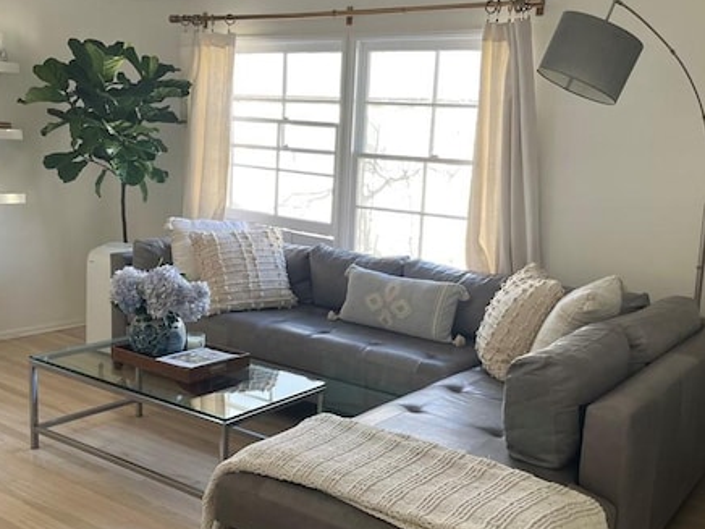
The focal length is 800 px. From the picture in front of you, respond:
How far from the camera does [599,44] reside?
3.06 metres

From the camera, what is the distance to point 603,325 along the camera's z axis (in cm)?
263

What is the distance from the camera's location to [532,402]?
7.50 feet

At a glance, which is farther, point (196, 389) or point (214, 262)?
point (214, 262)

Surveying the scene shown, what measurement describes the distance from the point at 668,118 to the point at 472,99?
42.5 inches

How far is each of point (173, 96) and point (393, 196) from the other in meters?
1.69

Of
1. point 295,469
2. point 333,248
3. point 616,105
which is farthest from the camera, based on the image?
point 333,248

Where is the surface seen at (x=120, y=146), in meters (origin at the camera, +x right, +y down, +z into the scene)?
(-1.41, -0.71, 4.97)

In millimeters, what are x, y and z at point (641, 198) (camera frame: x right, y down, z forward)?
(1387, -319, 3781)

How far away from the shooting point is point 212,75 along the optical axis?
17.6ft

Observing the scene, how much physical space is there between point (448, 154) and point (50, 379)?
254cm

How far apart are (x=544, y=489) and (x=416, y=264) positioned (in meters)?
2.20

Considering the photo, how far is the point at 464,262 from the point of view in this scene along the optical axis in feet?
14.3

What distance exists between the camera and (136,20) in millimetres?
5758

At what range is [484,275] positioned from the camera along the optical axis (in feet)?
13.0

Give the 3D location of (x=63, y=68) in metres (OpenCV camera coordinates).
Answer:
(-1.70, -1.15, 4.87)

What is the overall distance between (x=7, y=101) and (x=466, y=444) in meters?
3.92

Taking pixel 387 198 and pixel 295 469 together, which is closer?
pixel 295 469

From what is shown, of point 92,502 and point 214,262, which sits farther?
point 214,262

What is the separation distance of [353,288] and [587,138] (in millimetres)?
1395

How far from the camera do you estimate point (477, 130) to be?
4185 mm

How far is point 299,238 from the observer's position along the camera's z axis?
204 inches

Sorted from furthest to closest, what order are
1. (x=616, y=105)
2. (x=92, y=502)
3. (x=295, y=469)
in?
1. (x=616, y=105)
2. (x=92, y=502)
3. (x=295, y=469)
